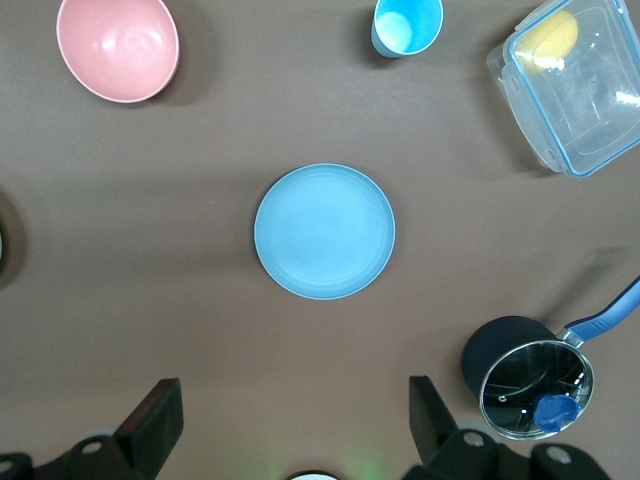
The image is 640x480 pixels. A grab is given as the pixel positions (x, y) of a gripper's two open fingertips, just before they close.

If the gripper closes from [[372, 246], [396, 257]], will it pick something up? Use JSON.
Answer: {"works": true}

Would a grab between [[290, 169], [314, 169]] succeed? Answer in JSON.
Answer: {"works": false, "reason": "too_narrow"}

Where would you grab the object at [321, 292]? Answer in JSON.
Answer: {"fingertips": [[338, 271], [351, 304]]}

